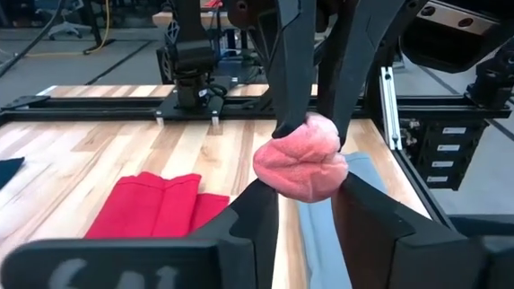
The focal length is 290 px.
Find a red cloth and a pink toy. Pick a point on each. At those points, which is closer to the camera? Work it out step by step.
Red cloth: at (154, 207), depth ≈ 36.1 cm
Pink toy: at (300, 164), depth ≈ 8.9 cm
Compare the depths: 8.9 < 36.1
Closer to the camera: pink toy
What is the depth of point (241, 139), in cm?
52.0
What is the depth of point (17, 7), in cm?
408.4
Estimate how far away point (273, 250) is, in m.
0.083
